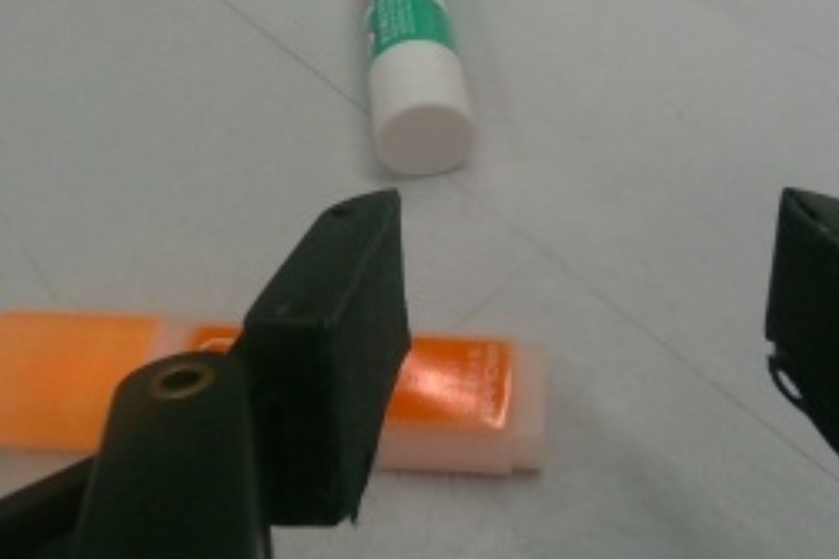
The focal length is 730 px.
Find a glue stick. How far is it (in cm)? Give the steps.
Location: (422, 125)
Opposite edges: (367, 47), (454, 39)
Span in pixels = √((454 − 367)² + (47 − 39)²) = 87 px
Physical span ≈ 2.3 cm
Distance from the camera = focal length × physical span / span in pixels = 730 × 2.3 / 87 = 19.3 cm
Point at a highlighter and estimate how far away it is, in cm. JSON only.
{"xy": [48, 363], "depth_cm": 14.3}
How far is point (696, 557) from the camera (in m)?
0.133
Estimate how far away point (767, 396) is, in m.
0.152
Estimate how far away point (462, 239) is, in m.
0.181
